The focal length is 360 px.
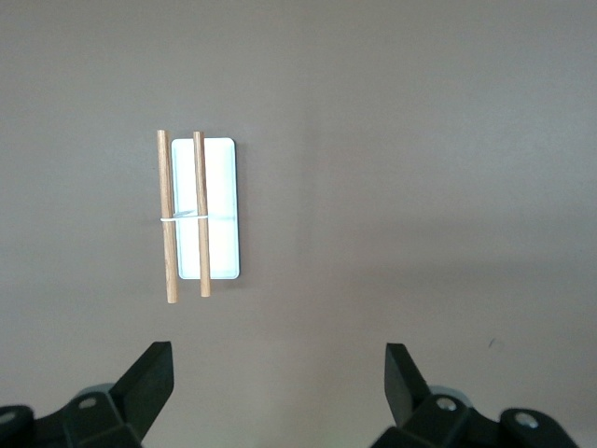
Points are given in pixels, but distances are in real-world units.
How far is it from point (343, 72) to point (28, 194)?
1.916ft

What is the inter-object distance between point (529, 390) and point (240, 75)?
29.49 inches

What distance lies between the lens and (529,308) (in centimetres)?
62.7

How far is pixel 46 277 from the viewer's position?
2.114ft

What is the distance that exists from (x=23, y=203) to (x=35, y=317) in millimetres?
209

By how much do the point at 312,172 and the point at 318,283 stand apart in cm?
19.2

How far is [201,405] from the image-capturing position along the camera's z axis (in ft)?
2.176

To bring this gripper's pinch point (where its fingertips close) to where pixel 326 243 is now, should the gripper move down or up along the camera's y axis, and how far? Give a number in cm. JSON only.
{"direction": "up", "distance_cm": 3.6}

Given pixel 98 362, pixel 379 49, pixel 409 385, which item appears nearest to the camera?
pixel 409 385

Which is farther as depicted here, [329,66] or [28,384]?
[28,384]

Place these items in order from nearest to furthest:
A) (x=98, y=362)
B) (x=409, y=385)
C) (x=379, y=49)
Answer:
1. (x=409, y=385)
2. (x=379, y=49)
3. (x=98, y=362)

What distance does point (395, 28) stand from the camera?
58.3 cm

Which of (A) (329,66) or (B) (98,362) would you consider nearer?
(A) (329,66)

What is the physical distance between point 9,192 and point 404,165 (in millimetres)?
687

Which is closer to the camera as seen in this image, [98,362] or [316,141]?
[316,141]

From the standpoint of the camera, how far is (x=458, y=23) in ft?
1.902

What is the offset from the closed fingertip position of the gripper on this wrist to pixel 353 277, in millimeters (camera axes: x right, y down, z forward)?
(100, 24, 466)

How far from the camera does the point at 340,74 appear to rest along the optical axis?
1.947ft

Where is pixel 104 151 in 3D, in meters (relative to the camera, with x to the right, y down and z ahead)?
(-0.339, -0.131, 0.617)

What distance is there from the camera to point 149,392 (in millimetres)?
130

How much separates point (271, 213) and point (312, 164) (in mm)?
107

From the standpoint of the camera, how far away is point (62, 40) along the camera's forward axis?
1.963ft

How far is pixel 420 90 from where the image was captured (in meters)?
0.593

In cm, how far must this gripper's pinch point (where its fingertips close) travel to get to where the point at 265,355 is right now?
51.6

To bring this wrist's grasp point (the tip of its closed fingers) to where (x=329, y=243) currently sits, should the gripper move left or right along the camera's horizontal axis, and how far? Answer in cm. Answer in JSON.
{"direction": "right", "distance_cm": 5.9}

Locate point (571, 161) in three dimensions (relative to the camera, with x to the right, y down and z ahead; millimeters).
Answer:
(451, -110, 599)

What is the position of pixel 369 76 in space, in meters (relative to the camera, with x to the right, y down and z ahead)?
(0.113, -0.250, 0.593)
